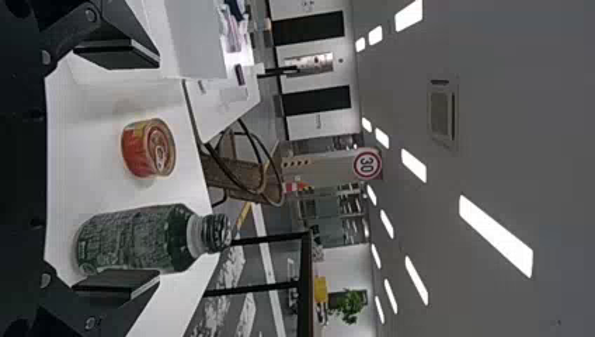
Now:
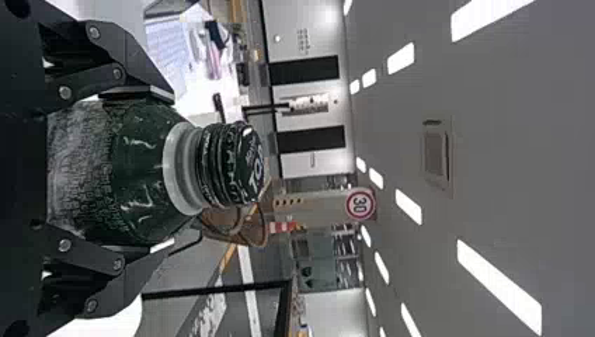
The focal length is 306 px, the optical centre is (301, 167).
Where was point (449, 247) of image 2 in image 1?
[452, 203]
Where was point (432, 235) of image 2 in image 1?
[437, 192]
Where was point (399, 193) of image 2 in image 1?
[405, 152]
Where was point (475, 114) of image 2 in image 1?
[481, 73]
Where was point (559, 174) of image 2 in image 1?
[558, 132]
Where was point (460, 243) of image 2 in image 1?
[463, 199]
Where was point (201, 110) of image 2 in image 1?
[227, 82]
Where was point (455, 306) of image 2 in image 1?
[455, 256]
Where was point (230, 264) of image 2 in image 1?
[246, 222]
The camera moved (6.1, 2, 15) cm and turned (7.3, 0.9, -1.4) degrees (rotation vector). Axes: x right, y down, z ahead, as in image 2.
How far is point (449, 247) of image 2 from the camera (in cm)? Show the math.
Same point in image 1: (452, 203)
Lens distortion: small
Without the rotation = (452, 203) rotated by (-7.3, -0.9, 1.4) degrees = (448, 247)
Parallax in x = 448 - 449 = -1 px, too small to triangulate
Estimated depth: about 366.6 cm
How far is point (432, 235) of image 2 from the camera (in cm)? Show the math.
Same point in image 1: (437, 192)
Lens distortion: small
Without the rotation = (437, 192) rotated by (-7.3, -0.9, 1.4) degrees = (433, 235)
Parallax in x = 433 - 432 = 1 px, too small to triangulate
Estimated depth: about 414.7 cm
